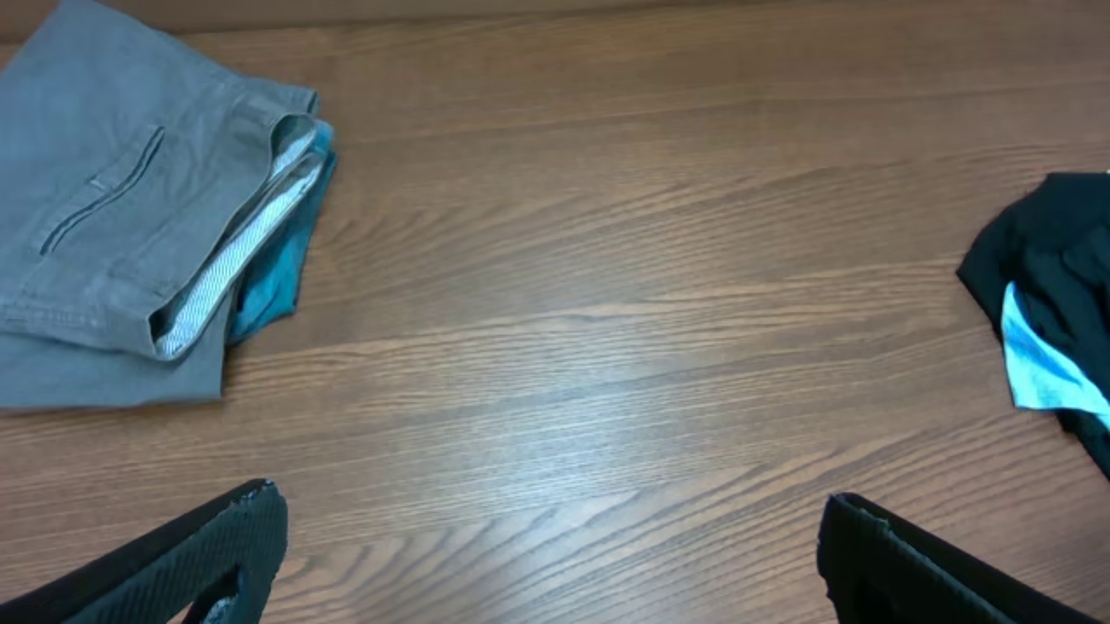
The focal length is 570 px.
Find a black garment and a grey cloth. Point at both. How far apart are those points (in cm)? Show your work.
Black garment: at (1043, 245), depth ≈ 56.3 cm
Grey cloth: at (141, 141), depth ≈ 43.4 cm
Gap across the image ≈ 81.8 cm
Depth gap = 56.3 − 43.4 = 12.9 cm
Total distance = √(gap across the image² + depth gap²) = √(81.8² + 12.9²) = 82.8 cm
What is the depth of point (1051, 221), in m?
0.583
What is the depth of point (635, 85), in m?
0.624
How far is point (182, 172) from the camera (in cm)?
42.8
